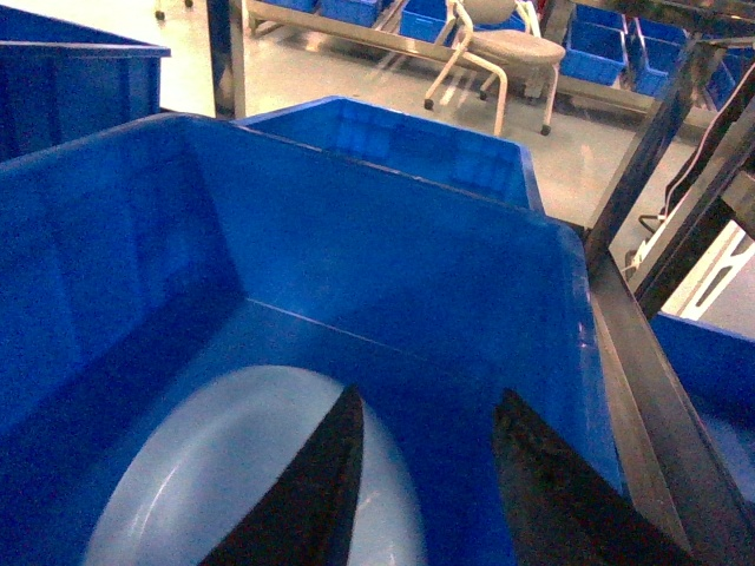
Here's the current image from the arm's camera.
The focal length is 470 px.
L/R offset to the blue tray near [182, 250] from the tips? Reply in plain English.

Centering the tool tip on the blue tray near [182, 250] calls for a sideways translation of 192 mm to the left.

Give me the depth of the blue tray near [182, 250]. Reply in plain English.

Seen from the camera, the blue tray near [182, 250] lies at a depth of 420 mm.

